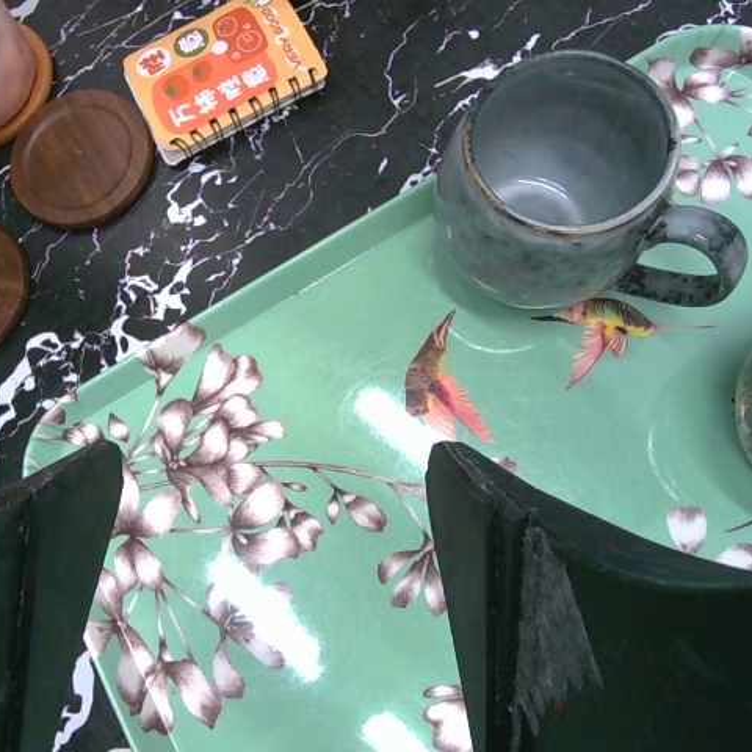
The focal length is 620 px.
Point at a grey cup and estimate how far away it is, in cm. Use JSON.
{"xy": [558, 168], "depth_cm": 30.2}
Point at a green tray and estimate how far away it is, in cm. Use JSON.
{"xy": [268, 618], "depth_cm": 29.9}
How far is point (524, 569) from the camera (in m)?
0.089
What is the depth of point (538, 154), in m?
0.297
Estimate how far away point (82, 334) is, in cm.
34.9
